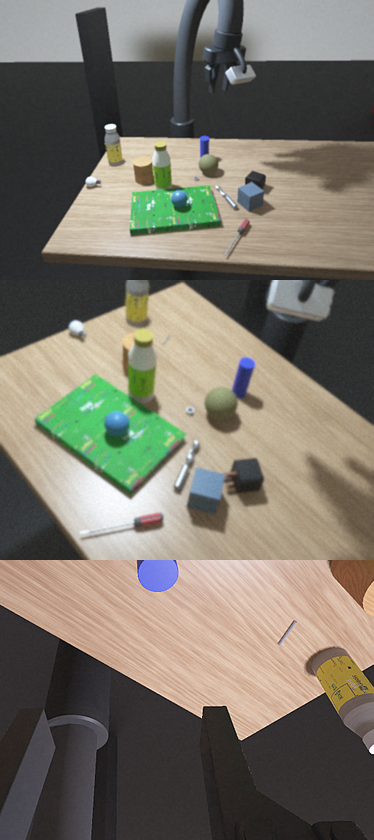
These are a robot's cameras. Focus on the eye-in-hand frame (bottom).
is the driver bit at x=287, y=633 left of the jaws No.
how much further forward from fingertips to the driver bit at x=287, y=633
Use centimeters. Looks like 25.4cm.
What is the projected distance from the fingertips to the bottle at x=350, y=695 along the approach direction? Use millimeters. 197mm forward.
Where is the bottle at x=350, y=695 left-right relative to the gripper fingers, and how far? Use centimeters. Approximately 21.0cm right.
